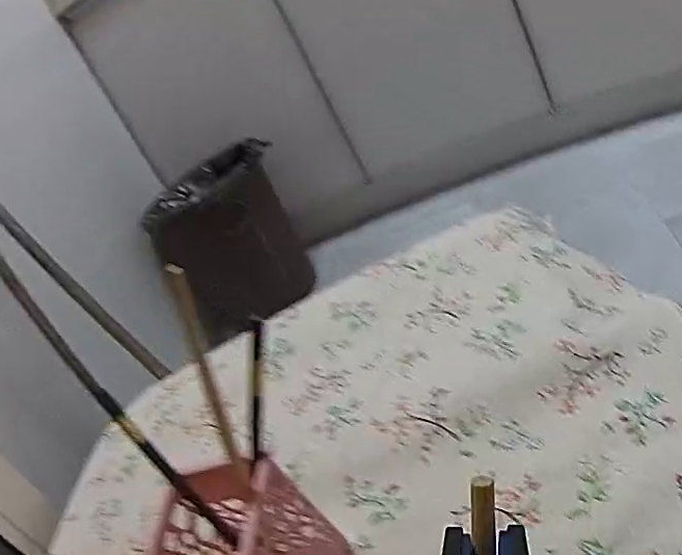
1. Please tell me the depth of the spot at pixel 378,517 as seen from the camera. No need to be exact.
39 cm.
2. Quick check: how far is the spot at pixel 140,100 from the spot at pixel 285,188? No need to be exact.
38 cm.
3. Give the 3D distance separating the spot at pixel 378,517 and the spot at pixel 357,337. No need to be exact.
19 cm.
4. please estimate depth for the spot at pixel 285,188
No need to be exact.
137 cm.
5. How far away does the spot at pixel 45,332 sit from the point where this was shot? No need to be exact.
80 cm.
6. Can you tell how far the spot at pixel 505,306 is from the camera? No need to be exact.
48 cm.
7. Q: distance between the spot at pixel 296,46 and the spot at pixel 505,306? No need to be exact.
89 cm.
